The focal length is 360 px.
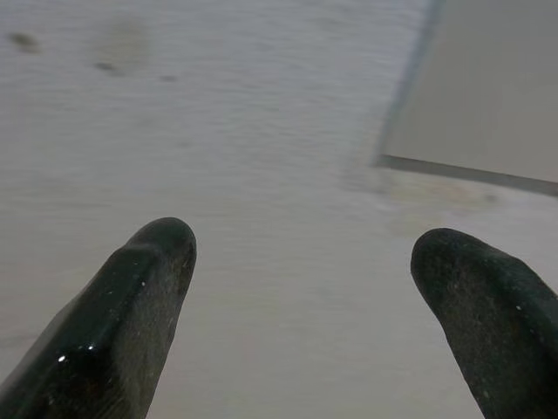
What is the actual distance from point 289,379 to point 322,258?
0.410 feet

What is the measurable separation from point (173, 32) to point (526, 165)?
0.722ft

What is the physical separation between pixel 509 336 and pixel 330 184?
6.08 inches

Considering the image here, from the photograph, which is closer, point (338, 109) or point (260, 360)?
point (338, 109)

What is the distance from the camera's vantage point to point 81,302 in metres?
0.06

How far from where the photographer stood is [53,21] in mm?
155

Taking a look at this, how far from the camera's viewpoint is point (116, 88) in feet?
0.56

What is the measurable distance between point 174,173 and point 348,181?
0.10 meters

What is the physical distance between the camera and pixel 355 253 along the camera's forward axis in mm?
243

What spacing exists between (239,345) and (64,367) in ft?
0.76

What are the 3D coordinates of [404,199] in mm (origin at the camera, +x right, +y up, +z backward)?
(76, 6, -226)

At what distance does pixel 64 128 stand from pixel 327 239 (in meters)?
0.16

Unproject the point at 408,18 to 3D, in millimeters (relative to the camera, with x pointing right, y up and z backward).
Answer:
(61, 94, -174)

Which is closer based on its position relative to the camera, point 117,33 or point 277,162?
point 117,33

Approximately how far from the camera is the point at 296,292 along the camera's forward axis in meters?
0.25

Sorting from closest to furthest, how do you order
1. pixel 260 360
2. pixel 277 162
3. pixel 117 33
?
1. pixel 117 33
2. pixel 277 162
3. pixel 260 360

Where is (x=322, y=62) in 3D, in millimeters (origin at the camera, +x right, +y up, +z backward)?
(19, 74, -179)

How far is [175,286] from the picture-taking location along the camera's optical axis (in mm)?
87

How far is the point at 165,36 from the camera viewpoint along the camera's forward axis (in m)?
0.16

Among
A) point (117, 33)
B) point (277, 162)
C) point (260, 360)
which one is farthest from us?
point (260, 360)

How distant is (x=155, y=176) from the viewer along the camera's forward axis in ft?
0.65

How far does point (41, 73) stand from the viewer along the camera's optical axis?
0.539ft

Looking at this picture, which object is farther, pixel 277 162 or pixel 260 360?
pixel 260 360
